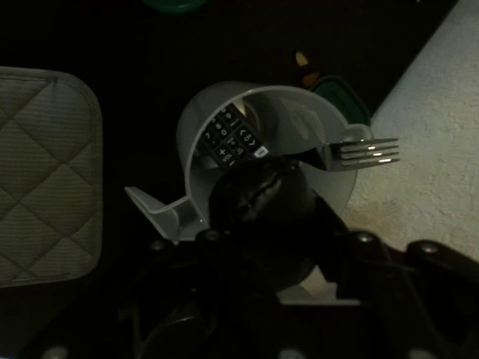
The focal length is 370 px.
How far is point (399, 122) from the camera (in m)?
0.38
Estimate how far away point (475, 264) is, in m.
0.11
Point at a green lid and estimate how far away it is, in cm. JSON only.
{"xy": [332, 88], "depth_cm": 37.2}
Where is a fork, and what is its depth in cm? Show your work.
Pixel: (345, 156)
Edge pixels: (340, 142), (343, 170)
Span in pixels = sqrt((343 - 340)^2 + (170 - 142)^2) = 28 px
Real span: about 2.1 cm
Distance from the camera = focal length * real span / span in pixels = 370 * 2.1 / 28 = 27.8 cm
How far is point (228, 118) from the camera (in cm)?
33.1
